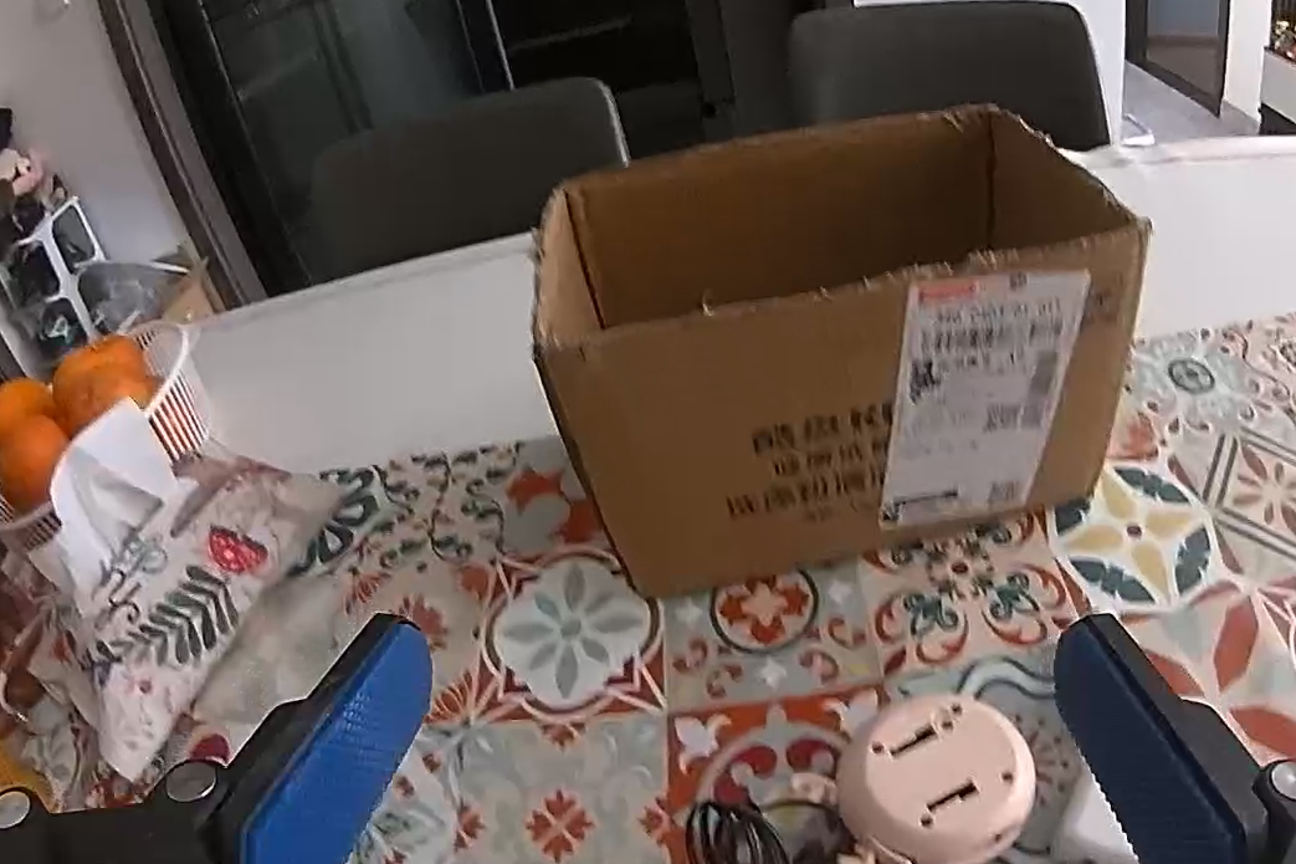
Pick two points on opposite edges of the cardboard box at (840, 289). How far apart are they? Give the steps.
True span ≈ 20.7 cm
Edge pixels: (808, 128), (892, 543)
Span in pixels = √((892 - 808)² + (543 - 128)²) = 423 px
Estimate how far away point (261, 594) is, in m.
0.371
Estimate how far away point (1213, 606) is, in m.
0.295
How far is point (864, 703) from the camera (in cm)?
29.7
